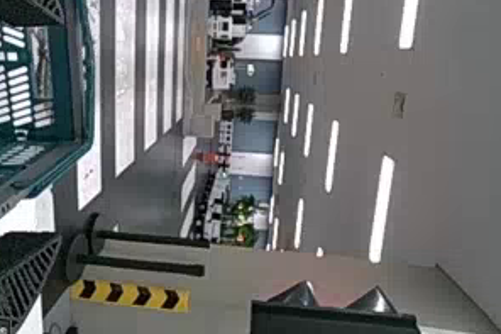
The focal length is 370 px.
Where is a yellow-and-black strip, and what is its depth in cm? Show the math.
Location: (127, 295)
Endpoints: (71, 288), (189, 302)
Apparent span = √((189 − 71)² + (302 − 288)²) = 119 px
Actual span ≈ 79.9 cm
Depth = focal length × actual span / apparent span = 370 × 79.9 / 119 = 248.4 cm
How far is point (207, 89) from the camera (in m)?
9.410
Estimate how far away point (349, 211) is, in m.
5.187
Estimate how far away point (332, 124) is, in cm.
639.7
